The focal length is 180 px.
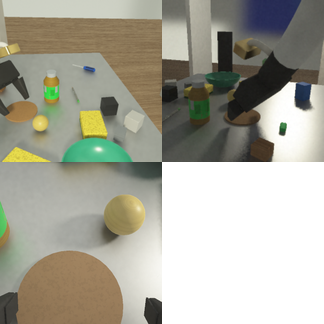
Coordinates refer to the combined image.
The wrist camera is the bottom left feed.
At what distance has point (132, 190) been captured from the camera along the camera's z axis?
239 mm

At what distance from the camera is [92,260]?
0.594ft

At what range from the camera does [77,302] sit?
16.1 centimetres

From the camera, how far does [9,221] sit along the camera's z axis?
0.189 metres

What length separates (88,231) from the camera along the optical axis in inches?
7.86

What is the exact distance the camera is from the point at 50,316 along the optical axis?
0.152 metres

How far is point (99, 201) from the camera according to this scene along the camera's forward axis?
22.2 cm

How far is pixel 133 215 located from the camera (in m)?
0.170

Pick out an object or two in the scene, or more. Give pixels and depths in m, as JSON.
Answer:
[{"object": "coaster", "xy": [69, 306], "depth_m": 0.158}, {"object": "ball", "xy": [124, 214], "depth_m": 0.170}]

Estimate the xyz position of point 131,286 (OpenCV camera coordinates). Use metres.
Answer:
(0.051, 0.044, 0.180)
